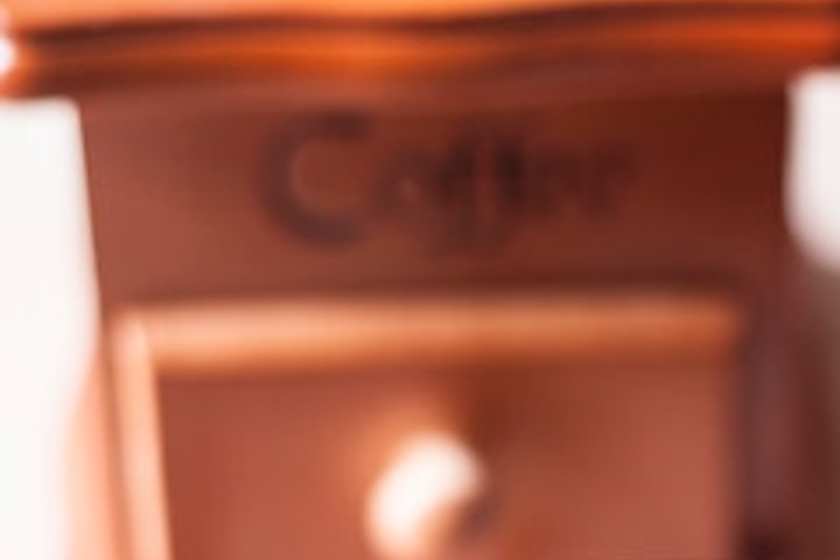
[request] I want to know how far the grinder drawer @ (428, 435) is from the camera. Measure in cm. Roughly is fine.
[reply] I'd estimate 62 cm.
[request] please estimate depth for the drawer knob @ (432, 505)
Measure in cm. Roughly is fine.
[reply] The drawer knob @ (432, 505) sits about 61 cm away.
